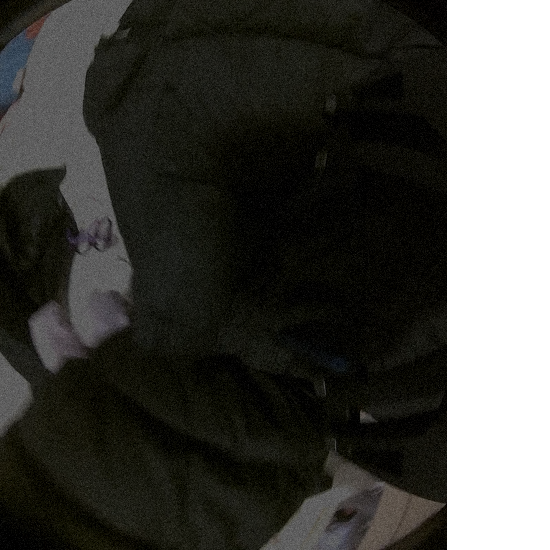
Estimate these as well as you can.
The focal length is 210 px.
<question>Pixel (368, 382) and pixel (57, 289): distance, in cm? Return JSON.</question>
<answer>{"estimate_cm": 41}</answer>
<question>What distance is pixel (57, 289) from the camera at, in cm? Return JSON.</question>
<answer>{"estimate_cm": 29}</answer>
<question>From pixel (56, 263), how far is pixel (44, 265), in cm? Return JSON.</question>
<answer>{"estimate_cm": 3}</answer>
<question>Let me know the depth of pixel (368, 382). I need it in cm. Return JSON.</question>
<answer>{"estimate_cm": 5}</answer>
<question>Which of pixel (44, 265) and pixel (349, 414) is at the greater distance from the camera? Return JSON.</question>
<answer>{"estimate": "pixel (44, 265)"}</answer>
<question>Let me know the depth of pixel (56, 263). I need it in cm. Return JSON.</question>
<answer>{"estimate_cm": 26}</answer>
